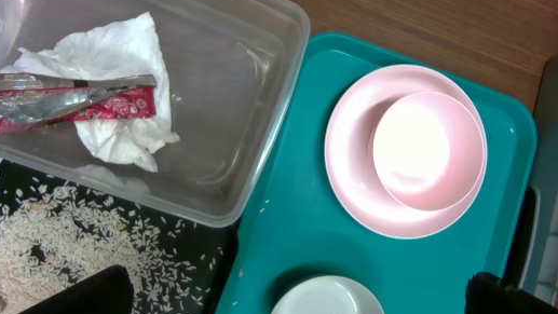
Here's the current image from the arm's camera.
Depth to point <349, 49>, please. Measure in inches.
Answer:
14.9 inches.
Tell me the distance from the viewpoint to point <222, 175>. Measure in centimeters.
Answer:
36.9 centimeters.
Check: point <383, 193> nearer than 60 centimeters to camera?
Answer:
Yep.
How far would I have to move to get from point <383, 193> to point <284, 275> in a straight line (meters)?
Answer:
0.137 meters.
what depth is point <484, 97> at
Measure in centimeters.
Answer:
39.1 centimeters.
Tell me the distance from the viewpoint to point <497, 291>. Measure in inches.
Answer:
3.1 inches.
